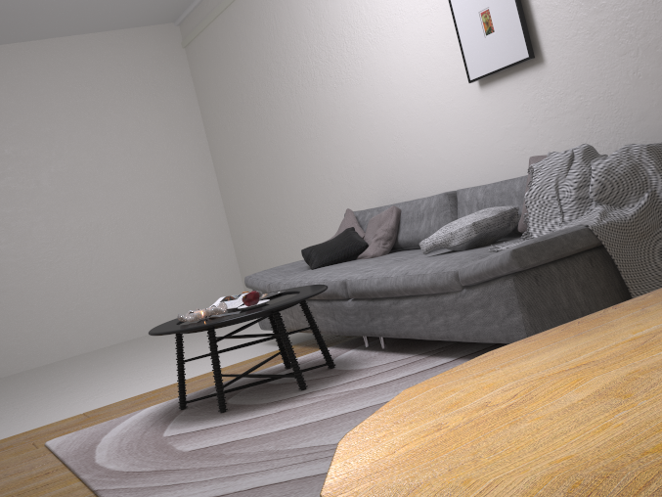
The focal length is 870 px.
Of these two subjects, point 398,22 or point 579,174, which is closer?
point 579,174

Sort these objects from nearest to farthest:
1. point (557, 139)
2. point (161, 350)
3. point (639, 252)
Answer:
point (639, 252)
point (557, 139)
point (161, 350)

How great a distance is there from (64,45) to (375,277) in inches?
227

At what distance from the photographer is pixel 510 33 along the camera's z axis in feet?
15.5

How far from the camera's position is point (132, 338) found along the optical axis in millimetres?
8989

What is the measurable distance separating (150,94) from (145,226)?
4.68ft

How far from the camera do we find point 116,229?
29.5 feet

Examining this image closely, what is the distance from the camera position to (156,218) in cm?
918

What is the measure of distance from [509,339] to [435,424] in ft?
10.9

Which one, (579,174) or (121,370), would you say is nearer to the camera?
(579,174)

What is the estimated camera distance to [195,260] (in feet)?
30.6

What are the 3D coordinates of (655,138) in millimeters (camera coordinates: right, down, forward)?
(1545, -525, 4119)

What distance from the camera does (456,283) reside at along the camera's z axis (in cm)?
382

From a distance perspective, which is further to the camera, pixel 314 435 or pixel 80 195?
pixel 80 195

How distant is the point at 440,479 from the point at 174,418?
13.6 ft

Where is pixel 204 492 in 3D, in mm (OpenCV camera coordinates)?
(-420, 810, 2927)

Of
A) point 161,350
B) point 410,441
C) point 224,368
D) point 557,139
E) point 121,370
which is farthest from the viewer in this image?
point 161,350

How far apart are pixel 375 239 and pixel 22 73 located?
4.90 meters

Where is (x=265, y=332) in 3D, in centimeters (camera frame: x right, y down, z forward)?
(-52, 66, 689)

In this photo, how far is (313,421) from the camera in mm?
3532

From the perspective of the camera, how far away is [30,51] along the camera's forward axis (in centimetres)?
871

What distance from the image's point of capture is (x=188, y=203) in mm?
9337

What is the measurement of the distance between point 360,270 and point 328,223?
2442 mm
